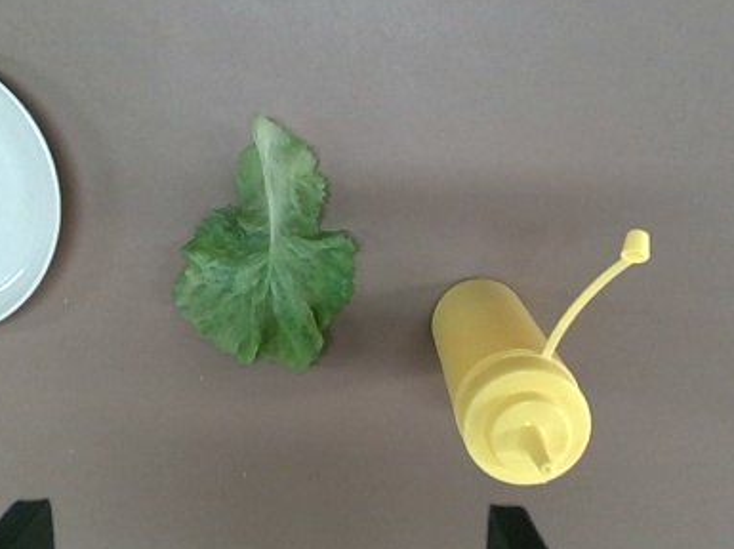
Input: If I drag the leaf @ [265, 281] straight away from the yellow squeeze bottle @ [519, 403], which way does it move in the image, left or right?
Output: Left
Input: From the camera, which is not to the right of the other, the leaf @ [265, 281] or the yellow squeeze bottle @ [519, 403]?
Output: The leaf
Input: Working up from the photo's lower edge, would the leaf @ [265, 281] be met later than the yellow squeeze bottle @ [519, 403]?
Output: Yes
